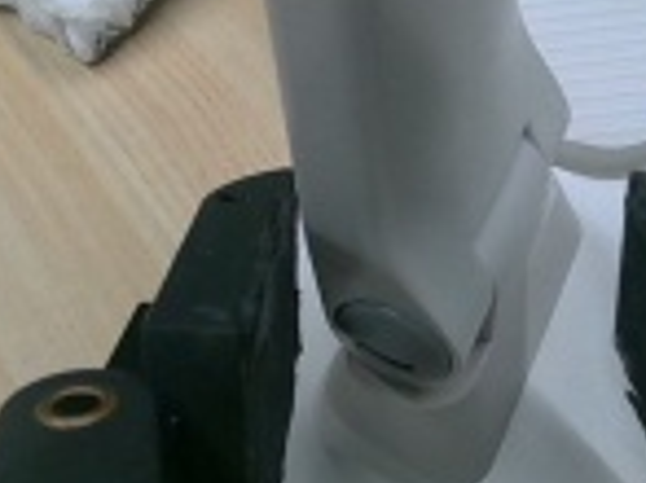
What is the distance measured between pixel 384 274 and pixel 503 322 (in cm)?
2.4

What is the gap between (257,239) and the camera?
3.39 inches

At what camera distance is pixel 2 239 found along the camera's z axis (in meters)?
0.160

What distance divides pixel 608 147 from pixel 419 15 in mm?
95

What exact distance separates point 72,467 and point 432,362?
0.039m

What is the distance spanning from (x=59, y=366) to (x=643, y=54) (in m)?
0.110

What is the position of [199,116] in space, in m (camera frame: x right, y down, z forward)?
(-0.022, -0.023, 0.174)

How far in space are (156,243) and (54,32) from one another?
54 millimetres

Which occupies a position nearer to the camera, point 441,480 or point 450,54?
point 450,54

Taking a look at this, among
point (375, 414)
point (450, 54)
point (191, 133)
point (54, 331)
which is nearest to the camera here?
point (450, 54)

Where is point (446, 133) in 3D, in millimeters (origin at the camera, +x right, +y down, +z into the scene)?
(10, -9, 76)

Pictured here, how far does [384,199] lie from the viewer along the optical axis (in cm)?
7.8

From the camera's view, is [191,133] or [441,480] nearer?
[441,480]

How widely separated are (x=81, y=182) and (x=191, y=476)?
0.101m

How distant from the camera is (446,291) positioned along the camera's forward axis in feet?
0.285

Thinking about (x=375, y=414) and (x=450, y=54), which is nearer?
(x=450, y=54)

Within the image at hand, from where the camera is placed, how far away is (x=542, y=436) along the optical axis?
0.125 metres

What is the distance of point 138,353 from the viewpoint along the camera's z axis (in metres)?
0.079

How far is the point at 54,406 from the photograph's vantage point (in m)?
0.070

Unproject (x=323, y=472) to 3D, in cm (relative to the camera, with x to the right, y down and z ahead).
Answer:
(0.0, 3.1, 13.1)

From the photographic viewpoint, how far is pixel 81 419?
0.069m

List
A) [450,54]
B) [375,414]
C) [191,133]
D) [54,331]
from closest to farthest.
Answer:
[450,54] → [375,414] → [54,331] → [191,133]

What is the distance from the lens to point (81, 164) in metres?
0.169
